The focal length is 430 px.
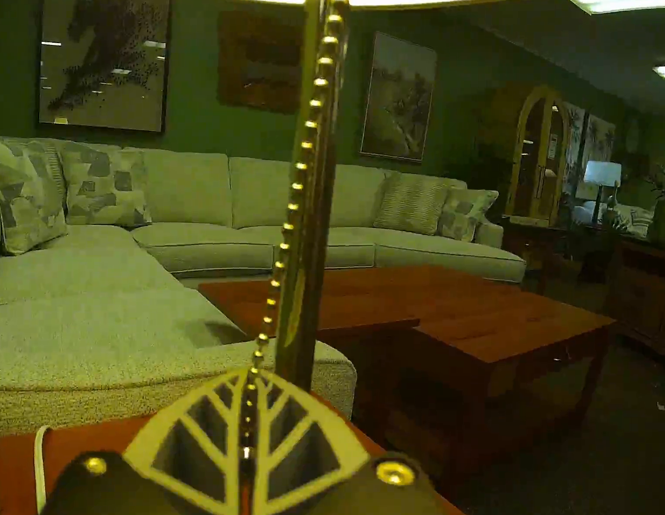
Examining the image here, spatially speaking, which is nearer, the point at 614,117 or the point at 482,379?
the point at 482,379

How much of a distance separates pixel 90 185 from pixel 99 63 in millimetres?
867

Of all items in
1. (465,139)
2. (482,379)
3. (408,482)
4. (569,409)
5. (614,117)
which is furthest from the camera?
(614,117)

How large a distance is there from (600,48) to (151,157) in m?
4.648

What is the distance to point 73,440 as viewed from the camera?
33.6cm

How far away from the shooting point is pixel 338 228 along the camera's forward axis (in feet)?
9.847

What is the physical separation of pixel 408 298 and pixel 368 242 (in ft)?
3.401

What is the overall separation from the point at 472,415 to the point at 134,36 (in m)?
2.569

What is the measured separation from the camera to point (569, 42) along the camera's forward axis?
14.069 ft

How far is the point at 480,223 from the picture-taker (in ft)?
9.852

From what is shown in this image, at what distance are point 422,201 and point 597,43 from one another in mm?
2970

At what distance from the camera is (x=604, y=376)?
7.621ft

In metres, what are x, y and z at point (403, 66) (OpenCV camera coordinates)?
(0.607, -1.563, 3.543)

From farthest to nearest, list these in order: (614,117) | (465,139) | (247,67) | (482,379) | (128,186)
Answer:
(614,117) > (465,139) > (247,67) > (128,186) > (482,379)

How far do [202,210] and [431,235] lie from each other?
1.570 metres

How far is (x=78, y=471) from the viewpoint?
0.221ft

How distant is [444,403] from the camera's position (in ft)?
4.969

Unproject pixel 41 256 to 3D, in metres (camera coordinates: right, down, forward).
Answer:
(-0.978, -0.006, 1.267)

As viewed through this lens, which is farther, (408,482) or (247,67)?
(247,67)

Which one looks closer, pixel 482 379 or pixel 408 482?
pixel 408 482

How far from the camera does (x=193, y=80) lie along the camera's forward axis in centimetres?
257.0

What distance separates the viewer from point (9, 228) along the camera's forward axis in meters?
1.291

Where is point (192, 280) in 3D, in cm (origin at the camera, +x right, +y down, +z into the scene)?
(-63.0, 10.7, 189.2)
